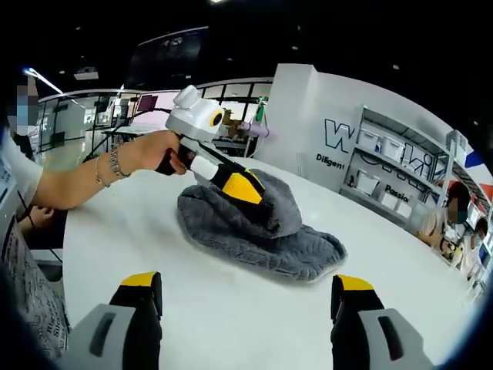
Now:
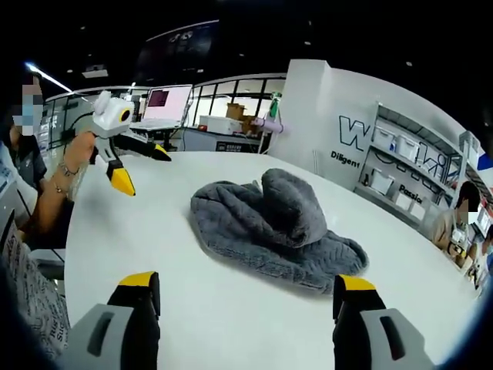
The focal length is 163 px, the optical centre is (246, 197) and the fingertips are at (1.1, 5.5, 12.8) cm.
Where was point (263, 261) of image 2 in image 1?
[241, 250]
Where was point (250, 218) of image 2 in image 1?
[230, 213]
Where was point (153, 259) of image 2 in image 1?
[145, 255]
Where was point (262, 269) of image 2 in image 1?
[240, 257]
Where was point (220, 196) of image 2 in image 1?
[204, 195]
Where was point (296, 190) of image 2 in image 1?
[273, 188]
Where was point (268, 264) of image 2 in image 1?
[246, 253]
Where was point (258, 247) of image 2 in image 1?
[238, 239]
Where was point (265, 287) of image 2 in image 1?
[245, 274]
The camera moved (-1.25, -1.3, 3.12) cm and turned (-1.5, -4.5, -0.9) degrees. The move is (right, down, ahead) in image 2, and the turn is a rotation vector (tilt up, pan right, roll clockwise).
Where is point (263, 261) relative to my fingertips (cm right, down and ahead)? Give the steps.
Same point in image 1: (241, 250)
Lens distortion: too large to triangulate
Depth by eye ≈ 22.0 cm
Right of the camera ≈ 2.4 cm
Down from the camera ≈ 9.2 cm
Offset = (right, down, depth) - fingertips = (2.4, 9.2, 22.0) - (1.1, 5.5, 12.8) = (1.3, 3.7, 9.2) cm
Would closing now pinch that exact spot? no
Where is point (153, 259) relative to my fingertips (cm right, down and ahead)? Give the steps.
Same point in image 1: (145, 255)
Lens distortion: too large to triangulate
Depth by eye ≈ 18.9 cm
Right of the camera ≈ -13.0 cm
Down from the camera ≈ 8.6 cm
Offset = (right, down, depth) - fingertips = (-13.0, 8.6, 18.9) - (1.1, 5.5, 12.8) = (-14.1, 3.1, 6.1) cm
Would closing now pinch that exact spot? no
